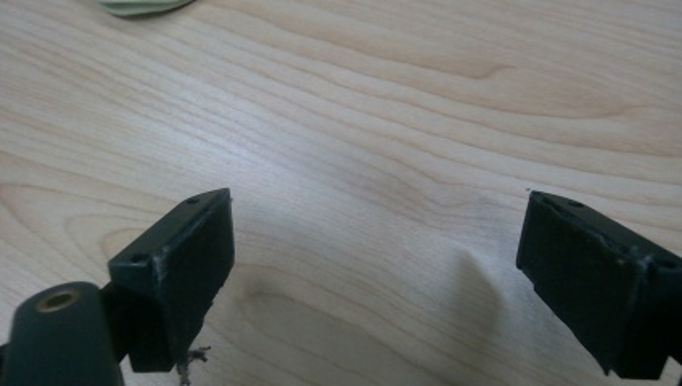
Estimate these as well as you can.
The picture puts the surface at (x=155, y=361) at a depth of 6.5 centimeters.
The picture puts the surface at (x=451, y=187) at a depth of 12.6 centimeters.
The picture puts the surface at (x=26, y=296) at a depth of 10.6 centimeters.
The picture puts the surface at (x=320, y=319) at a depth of 10.5 centimeters.
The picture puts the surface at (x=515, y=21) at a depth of 16.5 centimeters.
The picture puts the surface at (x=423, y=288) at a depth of 11.0 centimeters.
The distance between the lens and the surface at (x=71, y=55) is 14.9 centimeters.
